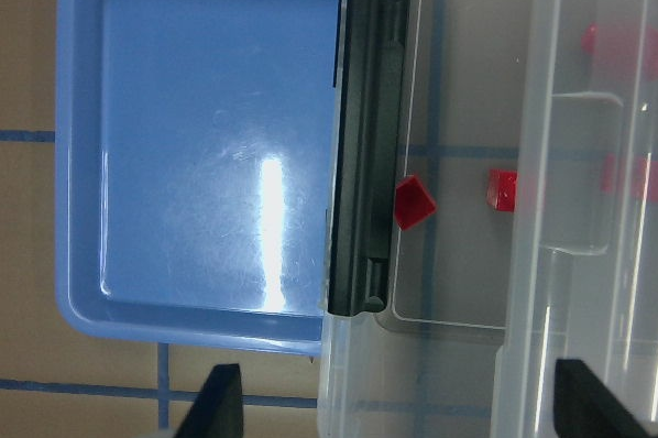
- How much approach distance remains between the fingertips and the red block located at <502, 181> (cm)? A rough figure will do. Don't use digits.
- Twenty-four centimetres.
- left or right of the gripper, the red block located at <502, 181>?
- Right.
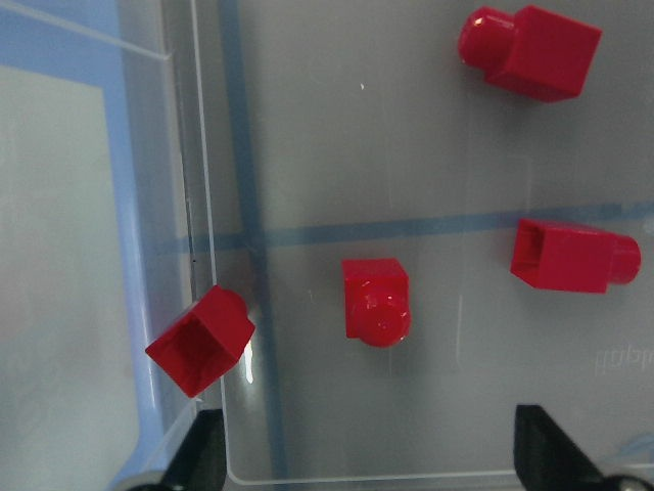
- How much approach distance remains between the fingertips and the red block located at <534, 53> (cm)? A rough figure will do. Don't use digits.
- Seven centimetres.
- left or right of the gripper, the red block located at <534, 53>?
- Right.
